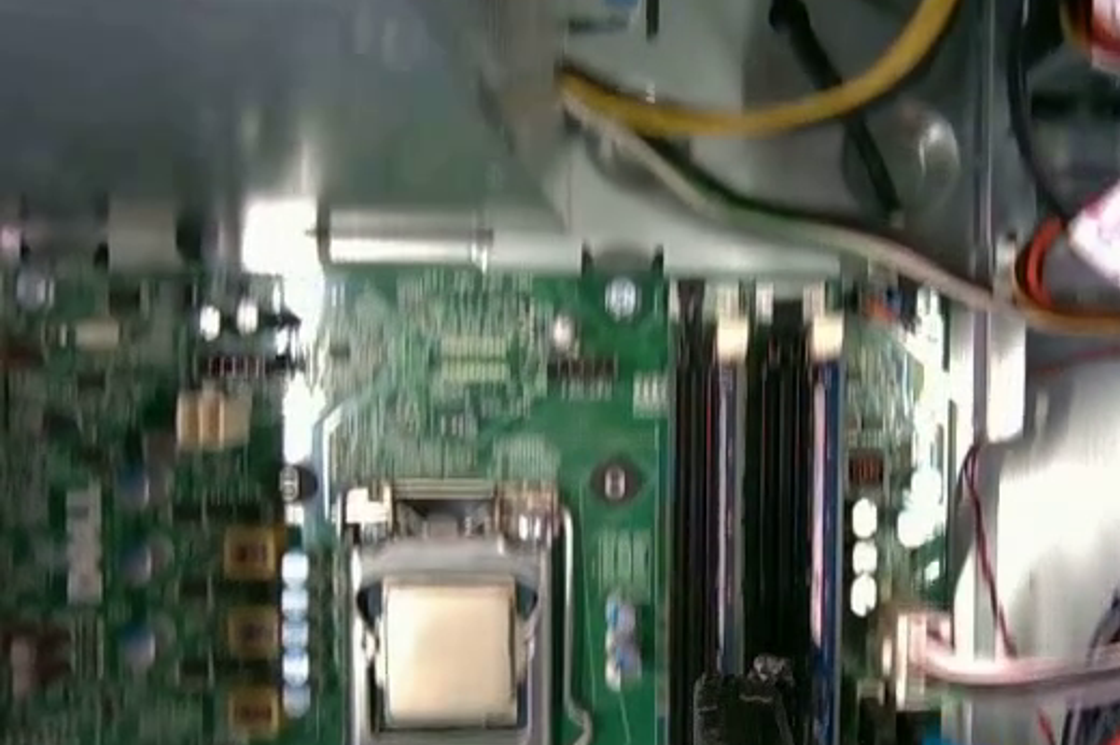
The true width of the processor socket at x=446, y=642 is 0.03m.
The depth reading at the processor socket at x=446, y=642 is 0.20m.
